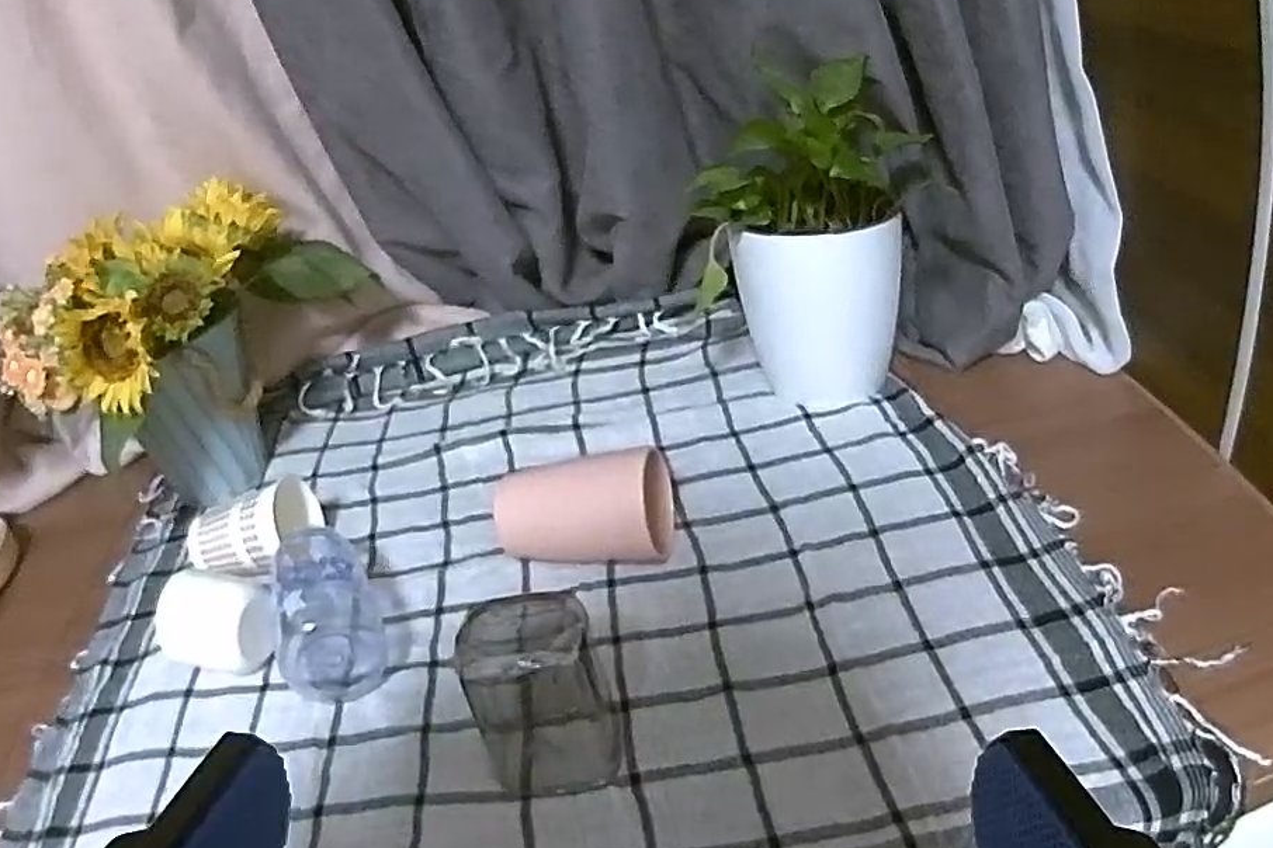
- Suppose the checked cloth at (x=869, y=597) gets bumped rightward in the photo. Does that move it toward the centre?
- no
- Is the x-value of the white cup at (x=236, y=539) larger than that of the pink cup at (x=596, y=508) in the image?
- no
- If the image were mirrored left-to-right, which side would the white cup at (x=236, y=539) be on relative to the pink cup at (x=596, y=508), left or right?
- right
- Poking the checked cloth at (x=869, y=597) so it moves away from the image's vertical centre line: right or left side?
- left
